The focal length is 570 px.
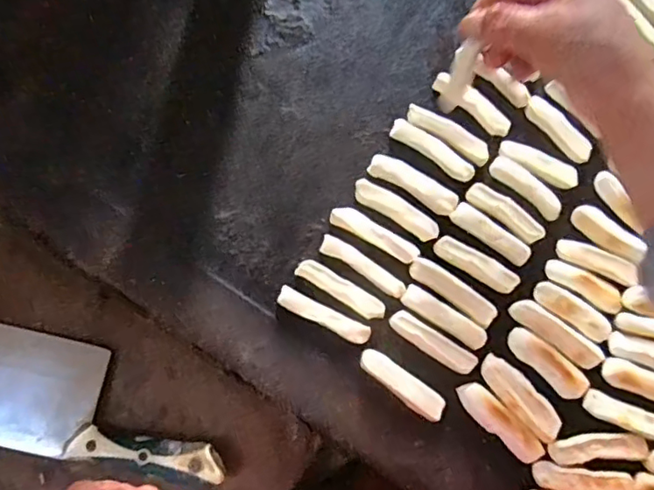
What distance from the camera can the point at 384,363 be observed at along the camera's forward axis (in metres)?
0.44

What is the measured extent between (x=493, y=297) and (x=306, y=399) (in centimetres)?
16.8

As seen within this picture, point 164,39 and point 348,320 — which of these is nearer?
point 348,320

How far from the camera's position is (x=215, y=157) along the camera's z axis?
47.0 centimetres

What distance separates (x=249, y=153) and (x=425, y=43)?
18.3 cm

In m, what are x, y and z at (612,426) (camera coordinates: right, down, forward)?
(0.216, 0.137, 0.430)

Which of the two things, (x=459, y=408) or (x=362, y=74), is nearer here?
(x=459, y=408)

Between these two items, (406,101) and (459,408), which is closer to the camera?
(459,408)

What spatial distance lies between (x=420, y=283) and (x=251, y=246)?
0.14 metres

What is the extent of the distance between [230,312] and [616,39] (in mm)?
322

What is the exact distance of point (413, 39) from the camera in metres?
0.50

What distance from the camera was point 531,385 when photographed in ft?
1.41

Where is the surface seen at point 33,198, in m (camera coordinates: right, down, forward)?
(-0.247, -0.040, 0.481)

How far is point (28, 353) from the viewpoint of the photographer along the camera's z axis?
0.49 metres

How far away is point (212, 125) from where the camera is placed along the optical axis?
18.74 inches

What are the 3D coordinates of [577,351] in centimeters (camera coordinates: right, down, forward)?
(19.3, 8.2, 43.8)

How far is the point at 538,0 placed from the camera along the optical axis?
364mm

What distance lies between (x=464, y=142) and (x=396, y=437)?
242 mm

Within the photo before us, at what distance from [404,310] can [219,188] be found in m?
0.18

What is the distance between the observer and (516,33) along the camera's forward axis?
352mm

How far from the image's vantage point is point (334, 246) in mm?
454
